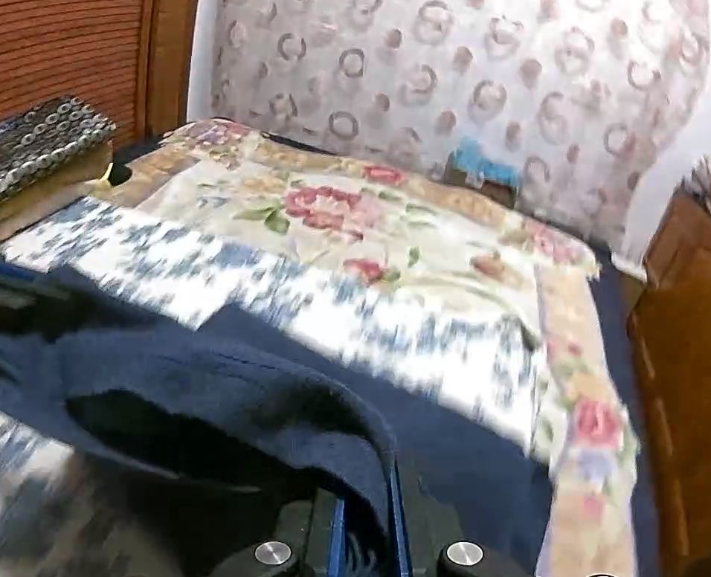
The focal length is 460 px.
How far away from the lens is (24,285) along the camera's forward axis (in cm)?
16.1

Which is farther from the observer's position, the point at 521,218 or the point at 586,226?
the point at 586,226

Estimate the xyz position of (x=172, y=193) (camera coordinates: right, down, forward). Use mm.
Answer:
(-454, -247, 1087)

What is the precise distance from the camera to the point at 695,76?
54.61 inches

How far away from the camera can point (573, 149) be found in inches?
68.94

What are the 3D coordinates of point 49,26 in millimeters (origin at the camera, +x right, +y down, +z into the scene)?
(-757, -689, 833)

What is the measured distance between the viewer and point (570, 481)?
58.2cm

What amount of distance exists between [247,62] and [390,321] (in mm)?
2131

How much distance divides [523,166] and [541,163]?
8.3 cm

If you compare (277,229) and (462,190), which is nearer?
(277,229)

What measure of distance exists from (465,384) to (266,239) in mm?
723

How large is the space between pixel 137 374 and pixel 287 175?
1264mm

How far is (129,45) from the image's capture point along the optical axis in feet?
3.765

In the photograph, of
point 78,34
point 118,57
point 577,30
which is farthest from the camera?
point 577,30

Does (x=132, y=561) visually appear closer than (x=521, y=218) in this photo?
Yes

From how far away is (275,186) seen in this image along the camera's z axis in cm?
126.1

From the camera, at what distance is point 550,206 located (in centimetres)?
189.0

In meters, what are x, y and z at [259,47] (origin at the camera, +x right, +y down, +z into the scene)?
(-0.469, -1.192, 2.026)

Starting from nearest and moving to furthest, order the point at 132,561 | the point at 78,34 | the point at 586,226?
1. the point at 132,561
2. the point at 78,34
3. the point at 586,226

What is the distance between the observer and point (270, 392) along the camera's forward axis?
0.406ft

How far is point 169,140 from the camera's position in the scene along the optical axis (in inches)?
54.42

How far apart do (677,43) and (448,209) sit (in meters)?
1.312

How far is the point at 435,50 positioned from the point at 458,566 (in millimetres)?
2066
